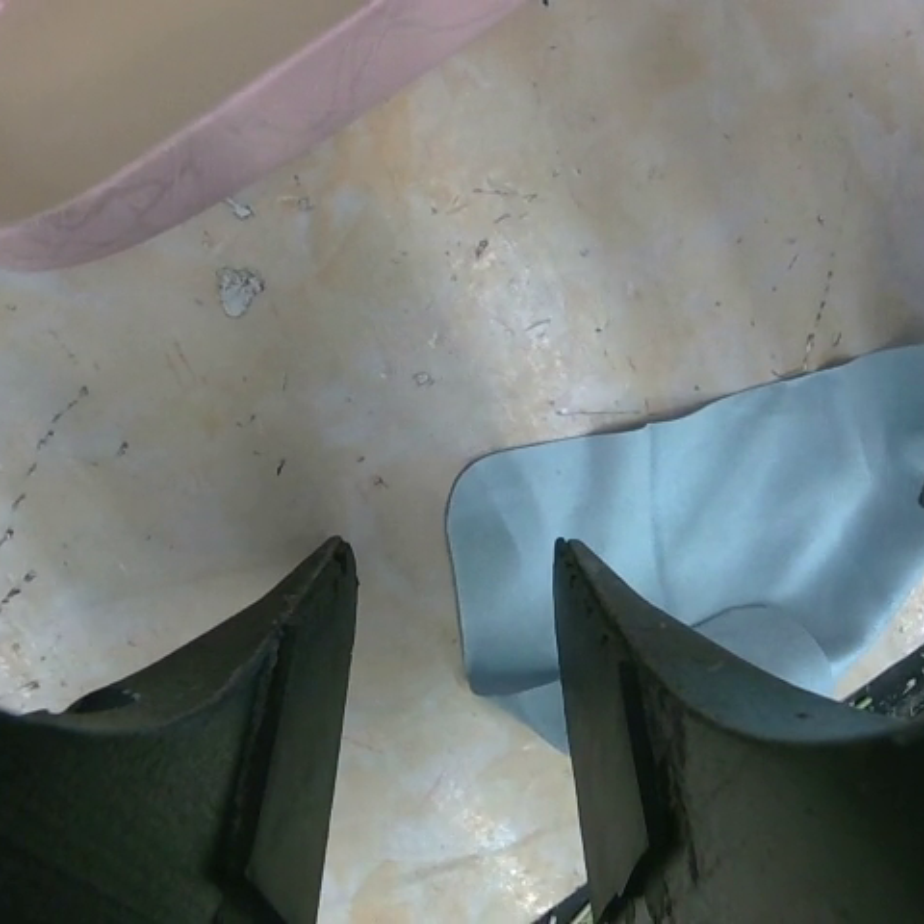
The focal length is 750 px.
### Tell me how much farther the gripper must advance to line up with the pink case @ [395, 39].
1.7 cm.

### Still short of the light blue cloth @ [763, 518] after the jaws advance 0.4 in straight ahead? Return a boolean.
True

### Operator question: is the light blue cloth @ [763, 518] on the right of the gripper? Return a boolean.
True

